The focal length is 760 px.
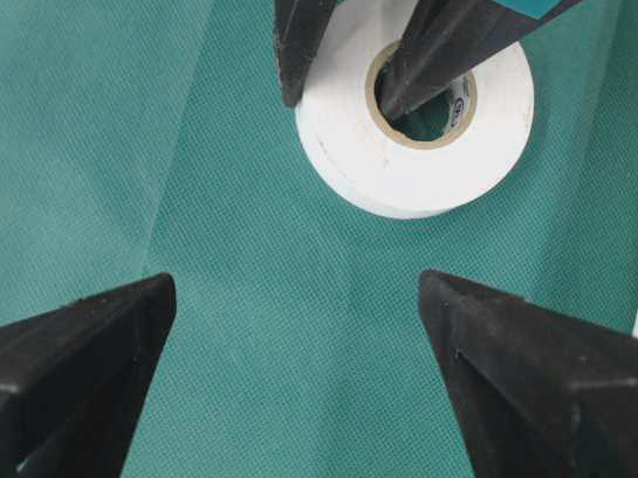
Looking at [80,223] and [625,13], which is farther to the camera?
[625,13]

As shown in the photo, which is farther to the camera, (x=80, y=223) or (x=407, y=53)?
(x=80, y=223)

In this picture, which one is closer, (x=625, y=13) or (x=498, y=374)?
(x=498, y=374)

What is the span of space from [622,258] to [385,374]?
0.09 metres

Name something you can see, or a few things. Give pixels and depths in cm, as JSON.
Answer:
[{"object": "white tape", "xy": [393, 159], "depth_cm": 23.9}]

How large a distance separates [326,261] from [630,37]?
0.14 metres

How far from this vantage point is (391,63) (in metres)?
0.23

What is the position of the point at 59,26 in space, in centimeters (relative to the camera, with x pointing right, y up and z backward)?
(-8.3, 6.8, -24.3)

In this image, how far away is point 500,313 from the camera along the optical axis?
11.8cm

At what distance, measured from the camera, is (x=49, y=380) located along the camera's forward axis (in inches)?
3.80

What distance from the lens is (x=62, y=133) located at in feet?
0.79

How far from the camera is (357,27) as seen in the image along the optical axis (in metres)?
0.24

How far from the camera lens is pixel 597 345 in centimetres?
10.2

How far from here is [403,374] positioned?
0.816ft

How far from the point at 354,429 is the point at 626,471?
0.565 feet

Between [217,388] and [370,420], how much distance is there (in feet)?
0.17

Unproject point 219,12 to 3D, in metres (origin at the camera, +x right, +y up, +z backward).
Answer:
(-0.033, 0.075, -0.253)

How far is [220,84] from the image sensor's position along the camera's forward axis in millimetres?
250
